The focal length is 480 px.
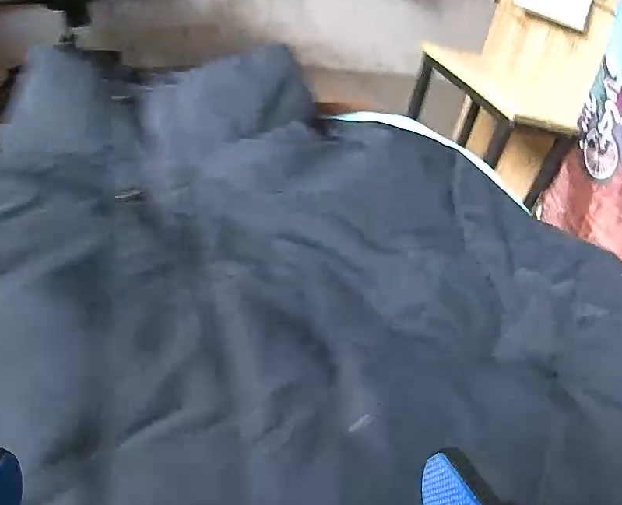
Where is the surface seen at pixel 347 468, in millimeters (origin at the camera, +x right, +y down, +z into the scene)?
(13, 64, 133)

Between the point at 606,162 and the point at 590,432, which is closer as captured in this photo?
the point at 590,432

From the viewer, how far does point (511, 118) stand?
0.876 m

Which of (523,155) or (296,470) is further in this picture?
(523,155)

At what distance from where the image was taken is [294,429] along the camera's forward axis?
0.140 metres

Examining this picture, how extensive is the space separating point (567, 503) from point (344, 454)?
9.1 cm

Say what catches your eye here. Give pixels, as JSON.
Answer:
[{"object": "navy jacket", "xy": [136, 352]}]

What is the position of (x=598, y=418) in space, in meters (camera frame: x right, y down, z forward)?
(0.127, 0.064, 0.170)

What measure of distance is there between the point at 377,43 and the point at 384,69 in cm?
12.0

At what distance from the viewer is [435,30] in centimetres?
189.8

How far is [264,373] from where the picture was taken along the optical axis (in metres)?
0.154

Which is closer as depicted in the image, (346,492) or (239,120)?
(346,492)

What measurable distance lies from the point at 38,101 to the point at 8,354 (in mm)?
199

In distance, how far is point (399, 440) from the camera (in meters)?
0.145

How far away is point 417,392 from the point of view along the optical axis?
0.528 ft

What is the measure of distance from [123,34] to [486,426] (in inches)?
67.37

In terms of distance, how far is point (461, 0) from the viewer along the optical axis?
1821mm

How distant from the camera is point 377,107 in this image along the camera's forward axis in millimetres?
1597
